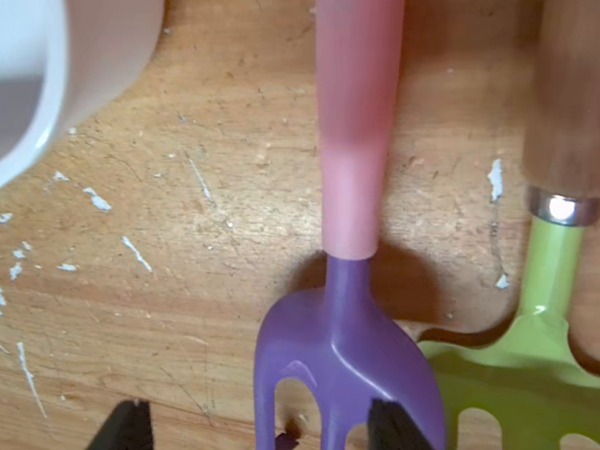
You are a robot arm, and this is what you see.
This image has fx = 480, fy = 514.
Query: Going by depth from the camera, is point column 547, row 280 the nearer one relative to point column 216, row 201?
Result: Yes.
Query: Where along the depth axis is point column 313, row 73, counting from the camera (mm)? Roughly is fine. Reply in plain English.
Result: From the look of it, point column 313, row 73 is 157 mm from the camera.
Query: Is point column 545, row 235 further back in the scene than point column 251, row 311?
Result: No.
